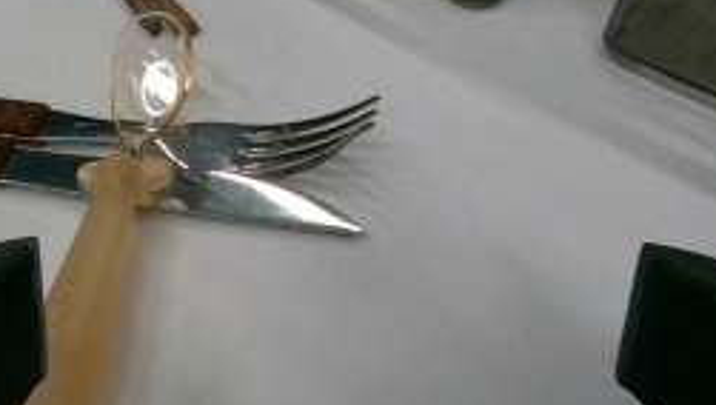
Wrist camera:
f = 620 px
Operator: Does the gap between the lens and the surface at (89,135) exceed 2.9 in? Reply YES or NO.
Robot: YES.
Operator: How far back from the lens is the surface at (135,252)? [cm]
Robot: 16 cm.
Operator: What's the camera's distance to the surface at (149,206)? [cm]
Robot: 16 cm.
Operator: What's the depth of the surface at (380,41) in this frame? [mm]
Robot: 213 mm.
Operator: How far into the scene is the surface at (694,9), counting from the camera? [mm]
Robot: 185 mm.
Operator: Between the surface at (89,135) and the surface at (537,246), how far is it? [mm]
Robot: 129 mm.
